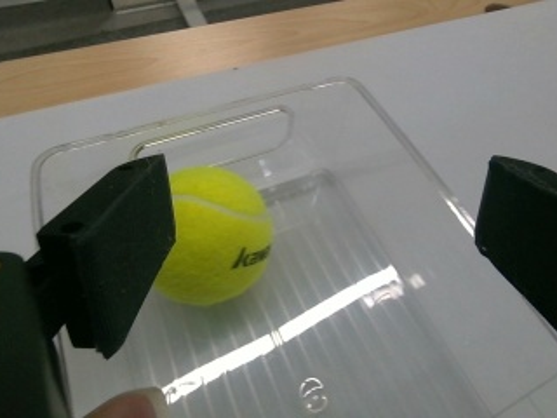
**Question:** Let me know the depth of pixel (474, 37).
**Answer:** 36.3 cm

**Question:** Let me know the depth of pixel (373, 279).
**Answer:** 21.3 cm

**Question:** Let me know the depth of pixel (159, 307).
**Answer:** 19.5 cm

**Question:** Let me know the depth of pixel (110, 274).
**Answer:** 7.3 cm

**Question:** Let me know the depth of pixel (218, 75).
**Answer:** 31.1 cm

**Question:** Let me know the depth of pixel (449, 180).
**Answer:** 25.9 cm

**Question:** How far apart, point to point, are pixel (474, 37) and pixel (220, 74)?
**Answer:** 25.5 cm

